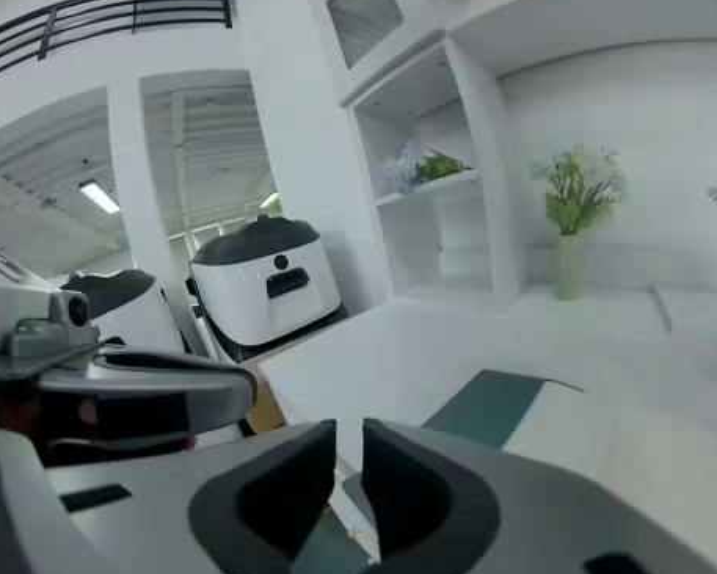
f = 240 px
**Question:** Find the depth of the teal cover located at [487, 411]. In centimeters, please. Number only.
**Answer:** 21.4

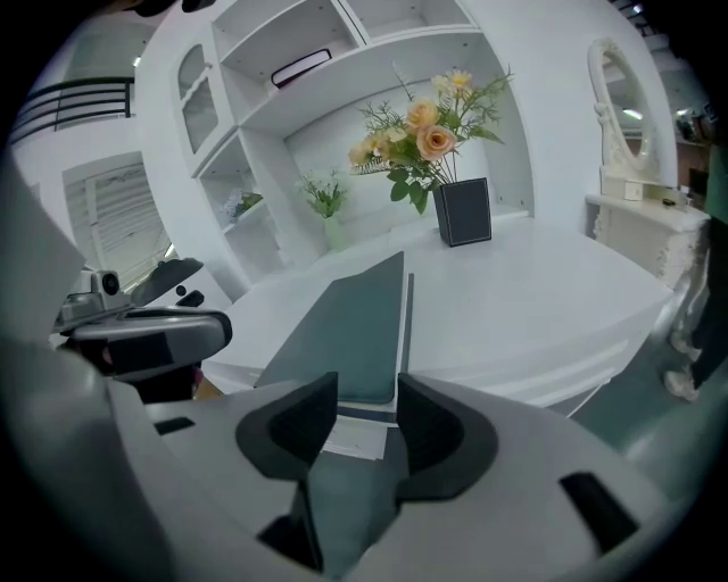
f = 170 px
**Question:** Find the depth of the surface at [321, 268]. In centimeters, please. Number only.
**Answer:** 50.6

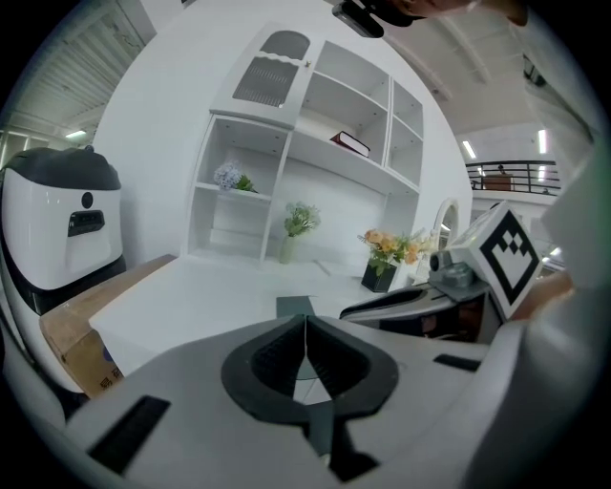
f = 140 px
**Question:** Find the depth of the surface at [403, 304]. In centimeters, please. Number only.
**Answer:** 11.0

